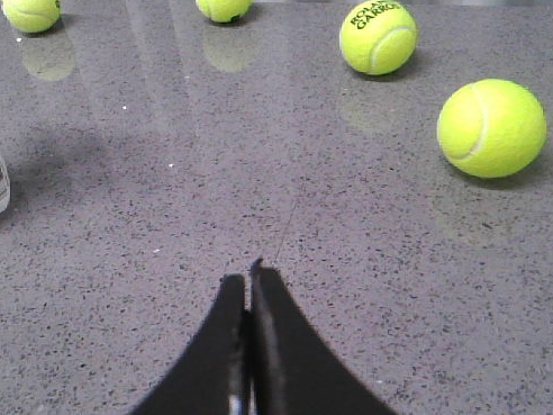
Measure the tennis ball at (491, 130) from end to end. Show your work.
Physical size ≈ 6.4 cm
Edges: (491, 79), (491, 177)
Size in pixels = 177 − 79 = 98 px
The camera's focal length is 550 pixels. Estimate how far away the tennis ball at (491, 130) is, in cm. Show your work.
Distance = focal length × physical size / size in pixels = 550 × 6.4 / 98 = 35.9 cm
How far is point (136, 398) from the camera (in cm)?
27.1
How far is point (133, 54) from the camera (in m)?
0.60
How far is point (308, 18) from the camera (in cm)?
63.2
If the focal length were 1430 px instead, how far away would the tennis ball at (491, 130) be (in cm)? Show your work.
Distance = focal length × physical size / size in pixels = 1430 × 6.4 / 98 = 93.4 cm
